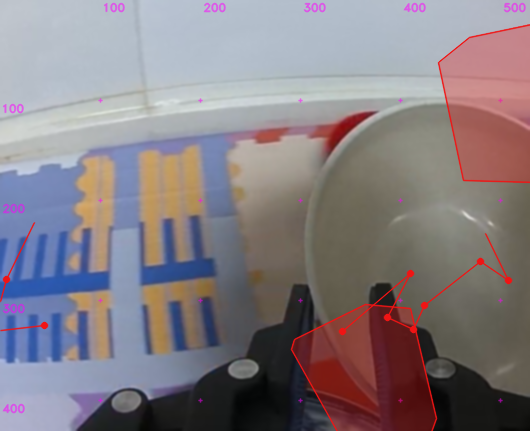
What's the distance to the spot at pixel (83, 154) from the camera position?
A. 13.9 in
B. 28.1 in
A
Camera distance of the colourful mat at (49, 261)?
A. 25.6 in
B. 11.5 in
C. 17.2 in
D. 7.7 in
B
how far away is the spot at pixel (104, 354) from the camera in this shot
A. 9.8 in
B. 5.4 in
A
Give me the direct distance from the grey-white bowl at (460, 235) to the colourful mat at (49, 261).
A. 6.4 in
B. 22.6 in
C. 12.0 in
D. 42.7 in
C
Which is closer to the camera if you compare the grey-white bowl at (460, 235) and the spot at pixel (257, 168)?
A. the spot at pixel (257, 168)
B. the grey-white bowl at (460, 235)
B
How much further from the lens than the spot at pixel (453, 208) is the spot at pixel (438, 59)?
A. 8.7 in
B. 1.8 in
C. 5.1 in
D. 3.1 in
A
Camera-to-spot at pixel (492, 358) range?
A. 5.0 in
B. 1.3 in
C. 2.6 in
A
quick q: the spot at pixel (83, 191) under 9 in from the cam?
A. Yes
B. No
B
